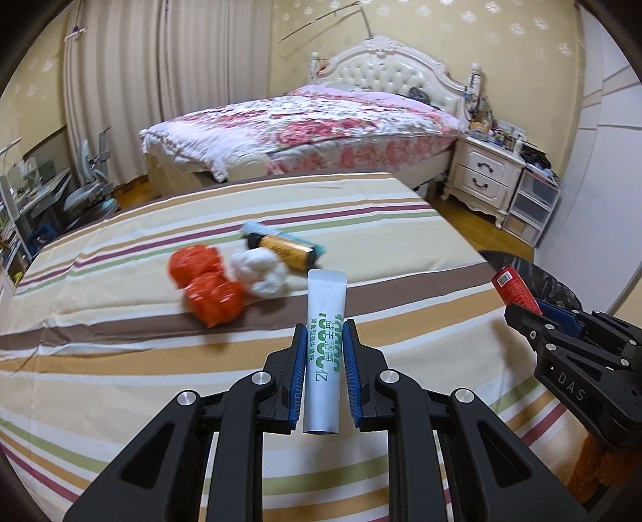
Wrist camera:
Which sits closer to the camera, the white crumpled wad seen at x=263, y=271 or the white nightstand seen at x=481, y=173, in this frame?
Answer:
white crumpled wad
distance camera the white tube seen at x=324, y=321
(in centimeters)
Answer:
12.2
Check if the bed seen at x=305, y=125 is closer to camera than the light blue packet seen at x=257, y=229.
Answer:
No
